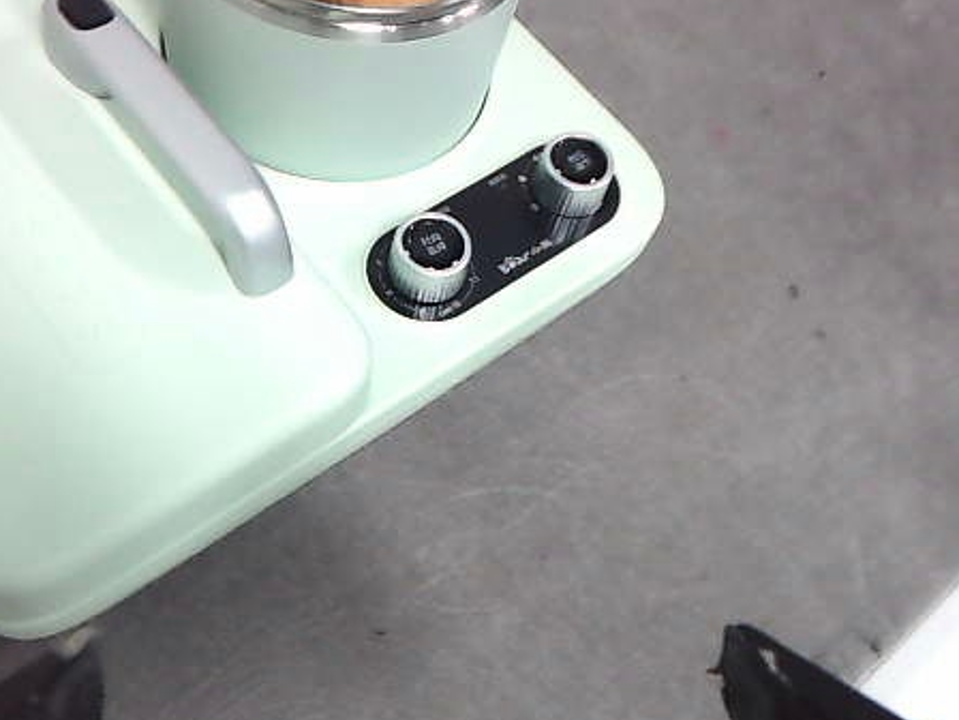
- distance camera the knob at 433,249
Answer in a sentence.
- It's about 39.7 cm away.
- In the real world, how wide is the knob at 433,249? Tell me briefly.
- roughly 3.2 cm
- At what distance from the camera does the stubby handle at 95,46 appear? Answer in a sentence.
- It's roughly 35.2 cm from the lens.
